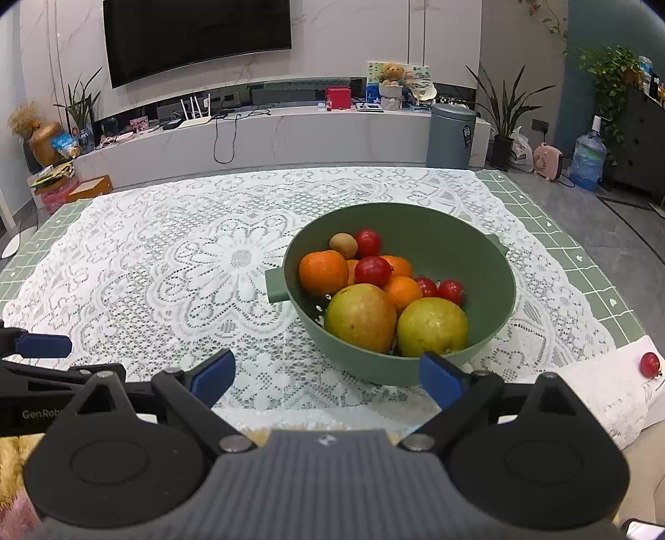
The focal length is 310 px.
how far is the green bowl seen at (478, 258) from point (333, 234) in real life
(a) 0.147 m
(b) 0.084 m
(a)
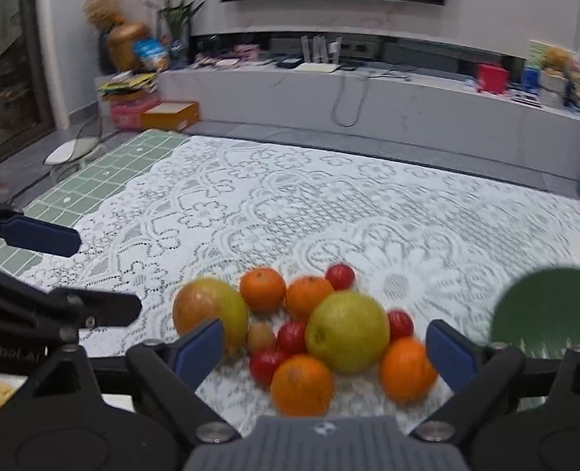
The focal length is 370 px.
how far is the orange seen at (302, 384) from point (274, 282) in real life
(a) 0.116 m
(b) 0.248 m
(a)
